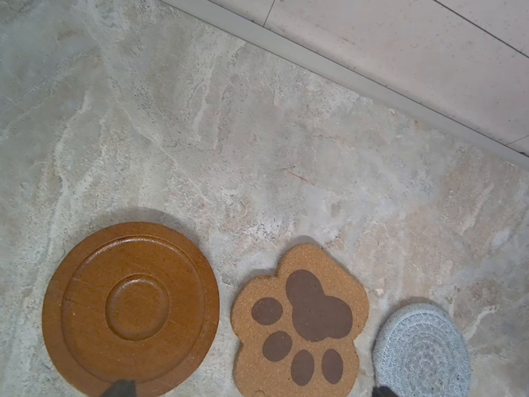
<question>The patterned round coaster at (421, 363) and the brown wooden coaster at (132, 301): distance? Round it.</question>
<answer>25 centimeters</answer>
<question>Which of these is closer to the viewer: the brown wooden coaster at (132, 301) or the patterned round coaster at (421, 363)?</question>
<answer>the brown wooden coaster</answer>
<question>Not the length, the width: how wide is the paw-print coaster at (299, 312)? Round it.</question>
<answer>12 centimeters</answer>
